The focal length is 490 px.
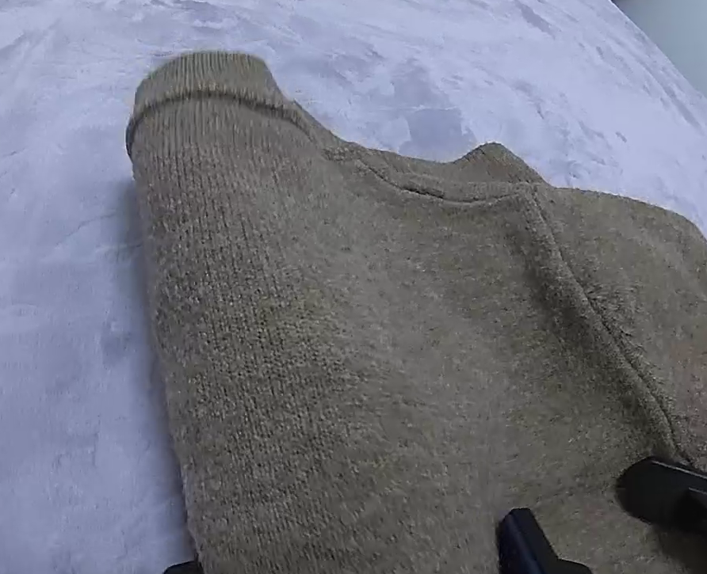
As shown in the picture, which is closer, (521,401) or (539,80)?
(521,401)

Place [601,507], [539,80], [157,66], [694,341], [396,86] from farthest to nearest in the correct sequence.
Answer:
[539,80]
[396,86]
[157,66]
[694,341]
[601,507]

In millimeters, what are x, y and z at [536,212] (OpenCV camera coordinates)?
(67, -30, 174)

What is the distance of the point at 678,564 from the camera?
0.362 ft

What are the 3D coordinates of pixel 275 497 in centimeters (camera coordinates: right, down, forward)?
(-1.5, 3.8, 8.3)

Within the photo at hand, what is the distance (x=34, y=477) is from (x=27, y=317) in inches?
2.03

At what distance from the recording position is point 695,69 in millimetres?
1319

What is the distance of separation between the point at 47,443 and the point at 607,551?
16.5 cm

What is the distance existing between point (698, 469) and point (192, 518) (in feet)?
0.458

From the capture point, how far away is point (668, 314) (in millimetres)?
152

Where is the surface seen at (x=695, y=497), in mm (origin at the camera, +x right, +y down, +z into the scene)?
(98, 54, 104)

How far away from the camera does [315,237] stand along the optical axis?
127 millimetres

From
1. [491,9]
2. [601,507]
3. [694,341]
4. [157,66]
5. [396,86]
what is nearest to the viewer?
[601,507]

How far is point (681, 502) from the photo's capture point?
10.8 centimetres

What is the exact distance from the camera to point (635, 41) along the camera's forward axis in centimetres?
66.1

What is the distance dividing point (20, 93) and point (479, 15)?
15.03 inches

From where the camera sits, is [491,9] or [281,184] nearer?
[281,184]

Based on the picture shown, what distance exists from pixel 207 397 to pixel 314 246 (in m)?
0.047

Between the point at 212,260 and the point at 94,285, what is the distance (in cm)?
6.1

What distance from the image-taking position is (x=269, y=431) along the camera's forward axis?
0.298 feet

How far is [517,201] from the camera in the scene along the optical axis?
0.587 feet

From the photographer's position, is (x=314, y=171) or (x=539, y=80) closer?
(x=314, y=171)

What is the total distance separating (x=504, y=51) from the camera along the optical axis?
1.231 ft
